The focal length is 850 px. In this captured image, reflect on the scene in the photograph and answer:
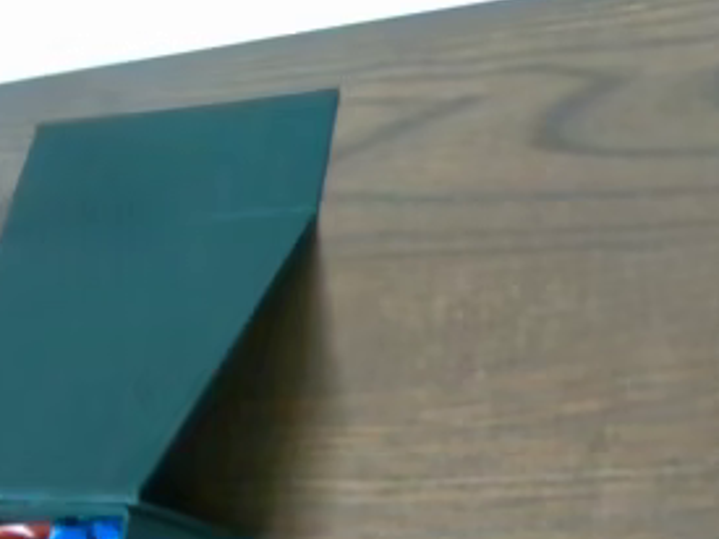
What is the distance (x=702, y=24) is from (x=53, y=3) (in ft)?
1.23

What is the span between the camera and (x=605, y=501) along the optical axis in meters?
0.32

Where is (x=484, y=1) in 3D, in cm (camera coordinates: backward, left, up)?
(-47.2, -7.0, 14.7)

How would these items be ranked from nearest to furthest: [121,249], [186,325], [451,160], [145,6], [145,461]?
[145,461] < [186,325] < [451,160] < [121,249] < [145,6]

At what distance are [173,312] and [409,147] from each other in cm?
14.1

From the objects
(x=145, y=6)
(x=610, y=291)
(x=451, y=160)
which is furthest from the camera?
(x=145, y=6)

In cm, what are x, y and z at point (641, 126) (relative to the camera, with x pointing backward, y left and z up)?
(-39.3, -13.4, 6.9)

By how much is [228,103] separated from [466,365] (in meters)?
0.23

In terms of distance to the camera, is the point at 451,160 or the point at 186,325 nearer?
the point at 186,325

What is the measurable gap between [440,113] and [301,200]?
0.276 feet

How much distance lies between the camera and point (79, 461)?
33.9 centimetres

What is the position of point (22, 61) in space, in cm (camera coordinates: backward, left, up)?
(-60.0, 20.6, 13.0)

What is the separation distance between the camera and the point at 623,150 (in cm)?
39.1

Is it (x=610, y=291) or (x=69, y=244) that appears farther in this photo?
(x=69, y=244)

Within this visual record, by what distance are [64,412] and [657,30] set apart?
32.3 cm

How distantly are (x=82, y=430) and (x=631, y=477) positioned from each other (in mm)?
216

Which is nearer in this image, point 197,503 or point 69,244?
point 197,503

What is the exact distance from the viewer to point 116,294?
434 mm

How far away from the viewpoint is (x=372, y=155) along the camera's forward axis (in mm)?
454

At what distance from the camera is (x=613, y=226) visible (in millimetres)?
376

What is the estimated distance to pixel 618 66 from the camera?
414mm

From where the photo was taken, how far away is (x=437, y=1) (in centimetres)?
48.3

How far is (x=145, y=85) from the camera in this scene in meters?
0.55
